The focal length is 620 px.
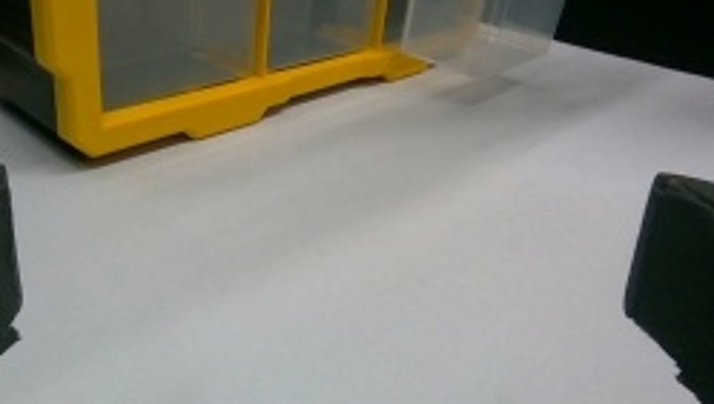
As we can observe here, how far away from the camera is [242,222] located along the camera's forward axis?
0.944ft

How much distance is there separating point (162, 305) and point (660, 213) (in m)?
0.180

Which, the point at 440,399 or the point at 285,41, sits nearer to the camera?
the point at 440,399

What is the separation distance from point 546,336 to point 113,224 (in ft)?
0.606

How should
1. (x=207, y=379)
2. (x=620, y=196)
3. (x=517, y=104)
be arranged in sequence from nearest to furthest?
(x=207, y=379) → (x=620, y=196) → (x=517, y=104)

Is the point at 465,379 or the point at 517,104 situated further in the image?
the point at 517,104

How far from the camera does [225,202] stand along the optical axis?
0.301 metres

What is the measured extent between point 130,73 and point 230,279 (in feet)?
0.461

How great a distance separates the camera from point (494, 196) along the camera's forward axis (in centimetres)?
34.5

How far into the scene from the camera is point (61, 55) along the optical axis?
268 mm

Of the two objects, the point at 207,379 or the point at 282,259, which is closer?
the point at 207,379

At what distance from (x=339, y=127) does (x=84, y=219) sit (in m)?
0.181

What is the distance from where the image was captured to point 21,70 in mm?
306

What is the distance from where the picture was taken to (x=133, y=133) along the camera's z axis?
12.52 inches

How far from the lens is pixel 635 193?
37.3 cm

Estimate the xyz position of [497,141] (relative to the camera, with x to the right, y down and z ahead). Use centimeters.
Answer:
(8.7, -3.9, 41.1)

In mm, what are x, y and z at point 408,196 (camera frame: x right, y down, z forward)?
(25, -3, 331)

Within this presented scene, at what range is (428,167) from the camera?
1.196 ft

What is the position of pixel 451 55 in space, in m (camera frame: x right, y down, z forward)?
(0.065, -0.104, 0.450)

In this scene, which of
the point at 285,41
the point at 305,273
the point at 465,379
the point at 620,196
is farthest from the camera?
the point at 285,41

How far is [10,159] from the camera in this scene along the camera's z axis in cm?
30.5

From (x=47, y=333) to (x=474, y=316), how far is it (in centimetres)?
15.9

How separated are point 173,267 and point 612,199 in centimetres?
24.2
